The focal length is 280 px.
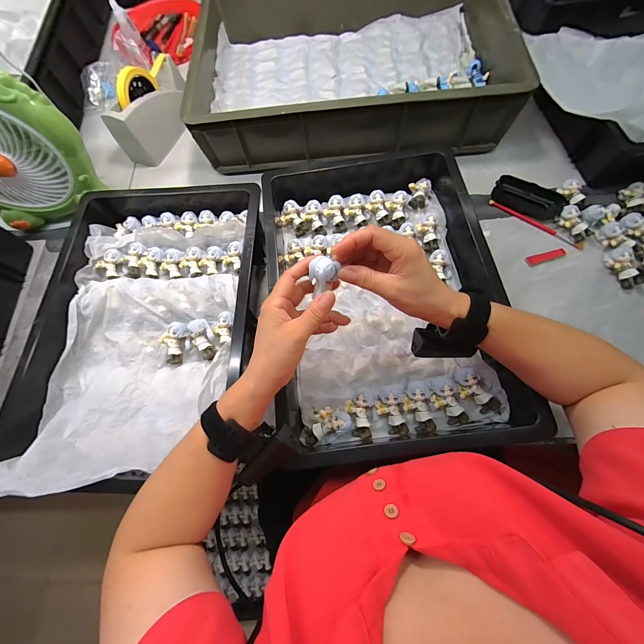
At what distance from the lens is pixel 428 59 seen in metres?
0.59

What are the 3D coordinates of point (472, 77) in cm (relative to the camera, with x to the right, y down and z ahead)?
(28.6, -46.4, 54.0)

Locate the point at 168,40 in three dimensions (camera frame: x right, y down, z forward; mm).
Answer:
(-386, -709, 715)

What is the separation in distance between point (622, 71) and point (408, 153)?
431mm

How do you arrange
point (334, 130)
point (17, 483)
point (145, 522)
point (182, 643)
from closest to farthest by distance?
1. point (182, 643)
2. point (145, 522)
3. point (17, 483)
4. point (334, 130)

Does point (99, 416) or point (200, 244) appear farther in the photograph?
point (200, 244)

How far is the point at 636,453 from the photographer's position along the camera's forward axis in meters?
0.21

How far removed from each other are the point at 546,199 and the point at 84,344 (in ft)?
2.55

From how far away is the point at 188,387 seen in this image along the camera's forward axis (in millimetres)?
412

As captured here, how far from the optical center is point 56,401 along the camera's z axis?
41.0cm

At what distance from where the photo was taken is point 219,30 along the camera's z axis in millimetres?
632

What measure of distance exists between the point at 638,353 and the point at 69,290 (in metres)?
0.83

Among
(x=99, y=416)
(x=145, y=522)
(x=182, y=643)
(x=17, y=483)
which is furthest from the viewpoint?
(x=99, y=416)

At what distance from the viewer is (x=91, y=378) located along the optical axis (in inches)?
16.52

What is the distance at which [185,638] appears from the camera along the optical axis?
7.48 inches

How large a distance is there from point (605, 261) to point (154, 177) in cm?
82.8

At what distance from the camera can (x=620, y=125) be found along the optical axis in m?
0.40

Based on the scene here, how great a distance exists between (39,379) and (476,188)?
2.539 feet

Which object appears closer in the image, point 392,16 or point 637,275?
point 637,275

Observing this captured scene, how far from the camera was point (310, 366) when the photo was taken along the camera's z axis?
0.39 meters

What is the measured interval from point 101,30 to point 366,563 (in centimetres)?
124.7

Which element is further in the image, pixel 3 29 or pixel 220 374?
pixel 3 29

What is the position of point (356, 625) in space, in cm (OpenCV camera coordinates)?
(2.1, 18.0, 16.9)
